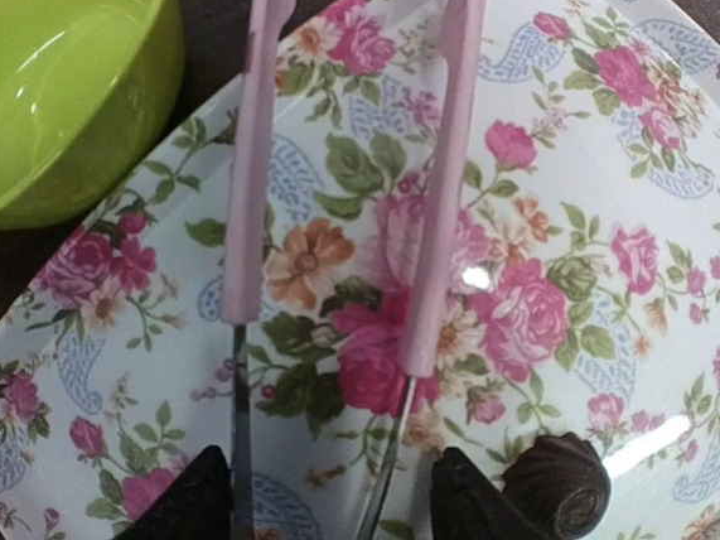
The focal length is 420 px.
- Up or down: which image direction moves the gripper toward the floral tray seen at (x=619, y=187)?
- up
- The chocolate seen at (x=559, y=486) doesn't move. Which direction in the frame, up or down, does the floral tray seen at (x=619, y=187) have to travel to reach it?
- down
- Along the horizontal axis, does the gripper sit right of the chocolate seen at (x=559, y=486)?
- nope
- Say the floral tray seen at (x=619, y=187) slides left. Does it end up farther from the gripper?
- nope
